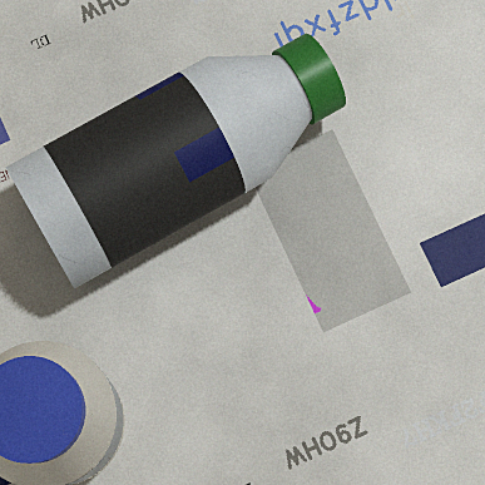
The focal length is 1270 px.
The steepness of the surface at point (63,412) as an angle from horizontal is 0 degrees.
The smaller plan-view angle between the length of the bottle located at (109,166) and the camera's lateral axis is 30 degrees.
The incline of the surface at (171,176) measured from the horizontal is 27 degrees.
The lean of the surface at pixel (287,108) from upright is 51 degrees.
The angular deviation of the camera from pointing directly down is 10 degrees.
